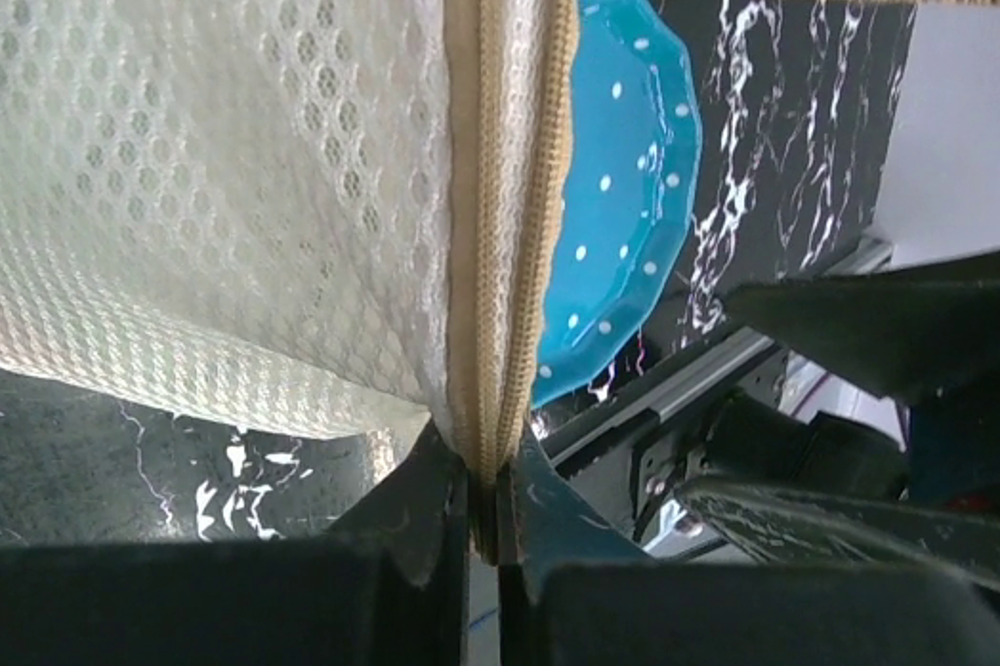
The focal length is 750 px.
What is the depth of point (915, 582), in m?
0.03
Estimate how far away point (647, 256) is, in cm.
41.3
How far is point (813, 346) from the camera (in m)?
0.24
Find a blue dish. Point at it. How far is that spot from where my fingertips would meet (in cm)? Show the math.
Where the fingertips would meet: pixel (489, 420), depth ≈ 14.9 cm
Blue dish: pixel (630, 187), depth ≈ 39.0 cm
Ahead = object depth - fingertip depth = 39.0 - 14.9 = 24.1 cm
Right of the fingertips ≈ 7.1 cm
Down from the fingertips ≈ -9.0 cm
Distance = √(ahead² + right² + down²) = √(24.1² + 7.1² + (-9.0)²) = 26.7 cm
